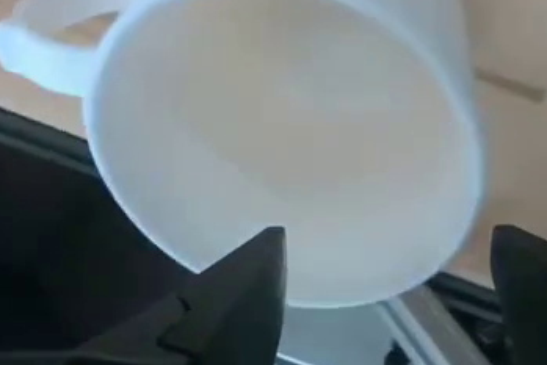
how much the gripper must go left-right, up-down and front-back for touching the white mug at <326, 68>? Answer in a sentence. That's 1.5 centimetres left, 2.1 centimetres up and 8.4 centimetres forward.
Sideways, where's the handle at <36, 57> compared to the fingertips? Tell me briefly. For the handle at <36, 57>: 7.9 centimetres left.
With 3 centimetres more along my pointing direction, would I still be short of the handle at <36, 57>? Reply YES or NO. NO
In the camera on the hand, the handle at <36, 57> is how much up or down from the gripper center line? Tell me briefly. Roughly 3.7 centimetres up.
